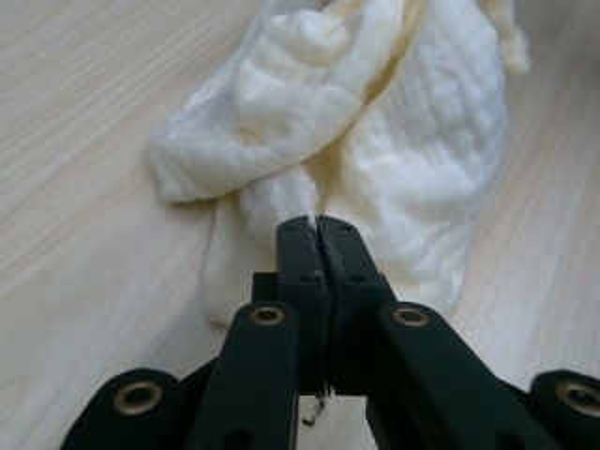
- Is the spot at 47,147 less than 100 mm out from the lens?
- nope
- Is the cloth at 385,120 less than 60 mm out from the lens?
- nope
- Is the spot at 370,404 less than 38 mm out from the lens?
- nope
- Is the spot at 495,269 less than 200 mm out from the lens?
- yep
- Is the spot at 450,45 less than 40 mm out from the lens?
- nope
- Is the spot at 409,40 less than 200 mm out from the lens?
- yep
